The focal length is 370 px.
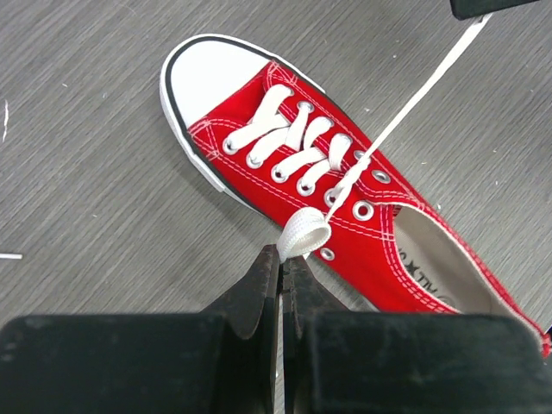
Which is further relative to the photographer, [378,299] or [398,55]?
[398,55]

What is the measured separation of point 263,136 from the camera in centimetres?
20.6

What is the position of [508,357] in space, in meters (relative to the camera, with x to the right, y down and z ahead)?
(0.020, 0.013, 0.031)

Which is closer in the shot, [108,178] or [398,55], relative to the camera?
[108,178]

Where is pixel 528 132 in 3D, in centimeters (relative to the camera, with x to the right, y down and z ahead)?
(19.2, -5.7, 27.6)

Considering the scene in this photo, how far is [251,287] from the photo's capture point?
9.9cm

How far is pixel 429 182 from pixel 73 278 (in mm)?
248

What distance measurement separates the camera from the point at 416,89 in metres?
0.266

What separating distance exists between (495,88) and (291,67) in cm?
15.6

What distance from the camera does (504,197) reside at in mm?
272

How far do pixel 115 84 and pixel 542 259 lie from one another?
330 millimetres

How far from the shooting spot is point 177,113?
21.2 centimetres

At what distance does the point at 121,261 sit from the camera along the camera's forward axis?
0.241 meters

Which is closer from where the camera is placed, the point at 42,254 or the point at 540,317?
the point at 42,254

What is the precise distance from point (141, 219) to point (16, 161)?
0.084m

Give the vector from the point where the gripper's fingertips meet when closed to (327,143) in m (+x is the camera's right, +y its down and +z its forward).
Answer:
(0.027, -0.053, 0.051)

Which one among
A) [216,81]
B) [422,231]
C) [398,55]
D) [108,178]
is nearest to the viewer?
[422,231]

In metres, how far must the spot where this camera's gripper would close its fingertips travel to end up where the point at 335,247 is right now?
0.052

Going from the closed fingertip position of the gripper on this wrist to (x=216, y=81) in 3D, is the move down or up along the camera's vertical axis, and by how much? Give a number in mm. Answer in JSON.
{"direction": "up", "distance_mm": 91}

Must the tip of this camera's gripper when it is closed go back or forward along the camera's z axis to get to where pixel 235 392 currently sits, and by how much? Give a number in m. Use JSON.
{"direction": "back", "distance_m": 0.102}

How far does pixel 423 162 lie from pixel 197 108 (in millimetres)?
161

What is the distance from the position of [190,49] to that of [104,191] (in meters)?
0.104

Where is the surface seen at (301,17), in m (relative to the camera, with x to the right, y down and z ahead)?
(0.018, -0.132, 0.258)

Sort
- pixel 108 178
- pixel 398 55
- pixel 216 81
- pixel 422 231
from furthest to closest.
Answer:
pixel 398 55 → pixel 108 178 → pixel 216 81 → pixel 422 231

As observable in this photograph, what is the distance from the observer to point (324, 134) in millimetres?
203

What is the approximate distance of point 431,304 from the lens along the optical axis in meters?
0.181

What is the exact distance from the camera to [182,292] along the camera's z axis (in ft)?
0.802
